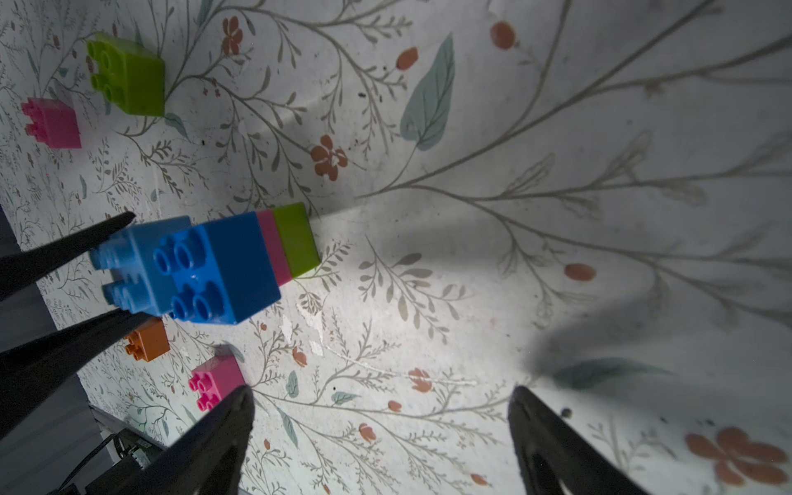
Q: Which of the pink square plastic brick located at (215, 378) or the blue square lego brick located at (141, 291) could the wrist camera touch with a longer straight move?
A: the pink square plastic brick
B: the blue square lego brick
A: A
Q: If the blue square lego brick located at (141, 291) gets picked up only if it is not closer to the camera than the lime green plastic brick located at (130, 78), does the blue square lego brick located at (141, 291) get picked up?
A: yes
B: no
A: B
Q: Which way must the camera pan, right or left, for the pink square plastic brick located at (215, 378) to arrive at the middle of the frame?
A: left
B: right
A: A
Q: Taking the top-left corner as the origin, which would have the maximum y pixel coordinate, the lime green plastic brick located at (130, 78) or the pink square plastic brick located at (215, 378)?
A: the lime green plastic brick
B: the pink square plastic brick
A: B
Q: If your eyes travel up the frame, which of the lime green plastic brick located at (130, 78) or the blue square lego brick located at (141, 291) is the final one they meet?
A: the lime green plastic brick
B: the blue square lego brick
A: A
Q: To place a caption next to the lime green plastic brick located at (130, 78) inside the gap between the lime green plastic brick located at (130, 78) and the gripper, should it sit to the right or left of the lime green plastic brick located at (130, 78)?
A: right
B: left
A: A
